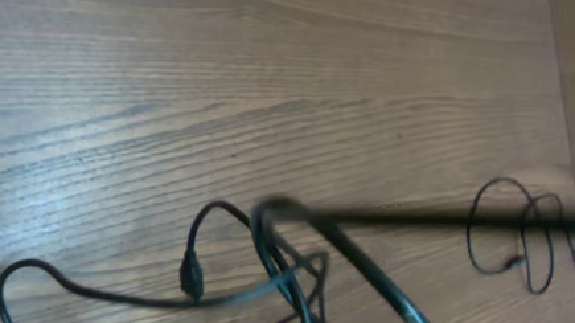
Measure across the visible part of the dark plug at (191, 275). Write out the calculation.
Real size ≈ 4.0 cm
Endpoints: (191, 249), (191, 297)
Size in pixels = 297 - 249 = 48 px
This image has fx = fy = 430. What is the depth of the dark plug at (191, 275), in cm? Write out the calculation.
Distance from the camera = focal length · real size / size in pixels = 430 · 4.0 / 48 = 35.8 cm
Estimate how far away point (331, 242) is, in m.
0.445
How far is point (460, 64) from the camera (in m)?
0.591
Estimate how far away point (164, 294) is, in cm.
35.0
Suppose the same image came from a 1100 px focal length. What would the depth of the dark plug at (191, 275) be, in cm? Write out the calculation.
Distance from the camera = focal length · real size / size in pixels = 1100 · 4.0 / 48 = 91.7 cm
